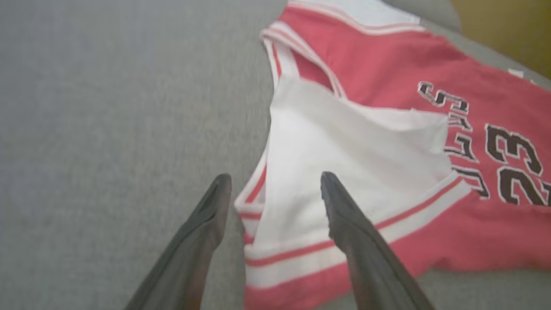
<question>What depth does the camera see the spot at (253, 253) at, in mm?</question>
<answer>The spot at (253, 253) sits about 112 mm away.</answer>
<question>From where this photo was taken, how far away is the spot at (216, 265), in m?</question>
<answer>Maybe 0.115 m.</answer>
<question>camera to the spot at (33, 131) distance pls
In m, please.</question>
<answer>About 0.117 m from the camera.</answer>
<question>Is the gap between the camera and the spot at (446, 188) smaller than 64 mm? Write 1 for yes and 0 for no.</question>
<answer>0</answer>
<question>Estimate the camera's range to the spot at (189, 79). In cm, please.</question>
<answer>About 15.8 cm from the camera.</answer>
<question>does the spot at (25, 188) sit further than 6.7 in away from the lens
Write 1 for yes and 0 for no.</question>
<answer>0</answer>
